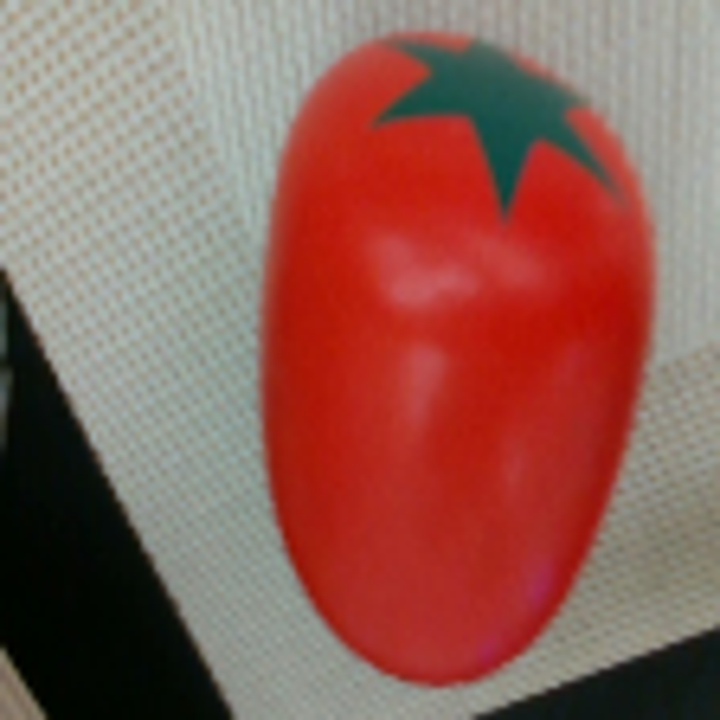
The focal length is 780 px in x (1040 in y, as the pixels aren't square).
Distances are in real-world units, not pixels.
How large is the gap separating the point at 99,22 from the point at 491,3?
5.6 cm

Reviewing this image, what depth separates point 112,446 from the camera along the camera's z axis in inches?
5.46

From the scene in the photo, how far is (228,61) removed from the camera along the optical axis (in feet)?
0.373

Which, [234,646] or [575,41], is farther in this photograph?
[234,646]

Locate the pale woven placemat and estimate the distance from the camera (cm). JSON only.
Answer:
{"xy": [163, 363], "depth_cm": 13.4}

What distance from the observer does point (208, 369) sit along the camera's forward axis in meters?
0.134

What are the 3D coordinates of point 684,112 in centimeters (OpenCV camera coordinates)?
(4.7, -2.7, 11.6)

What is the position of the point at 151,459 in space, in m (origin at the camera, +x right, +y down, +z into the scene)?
(-0.037, 0.013, 0.140)

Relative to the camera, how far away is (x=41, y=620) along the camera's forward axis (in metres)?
0.151

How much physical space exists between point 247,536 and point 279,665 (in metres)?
0.024

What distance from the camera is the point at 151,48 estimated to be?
4.54 inches

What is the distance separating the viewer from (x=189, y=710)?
0.524ft

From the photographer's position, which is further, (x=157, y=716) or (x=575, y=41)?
(x=157, y=716)

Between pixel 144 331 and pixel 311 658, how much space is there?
0.196 feet

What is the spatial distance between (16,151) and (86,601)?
0.066 meters

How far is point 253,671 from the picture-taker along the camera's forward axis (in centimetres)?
15.6

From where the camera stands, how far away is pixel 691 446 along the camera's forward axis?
13.7cm
